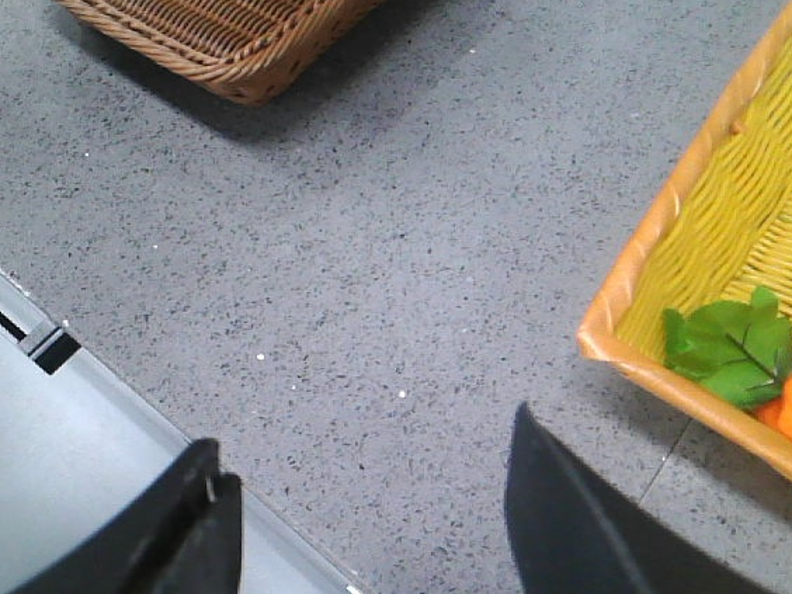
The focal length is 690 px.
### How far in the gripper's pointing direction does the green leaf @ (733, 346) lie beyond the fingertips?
The fingertips would draw even with the green leaf @ (733, 346) after a forward move of 15.3 cm.

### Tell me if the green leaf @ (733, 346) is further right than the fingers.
yes

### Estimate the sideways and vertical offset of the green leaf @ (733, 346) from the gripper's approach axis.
To line the gripper up with the green leaf @ (733, 346) in its own frame, it should move 14.5 cm right and 4.5 cm down.

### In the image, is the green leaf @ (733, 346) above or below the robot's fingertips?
The green leaf @ (733, 346) appears above the robot's fingertips in the image.

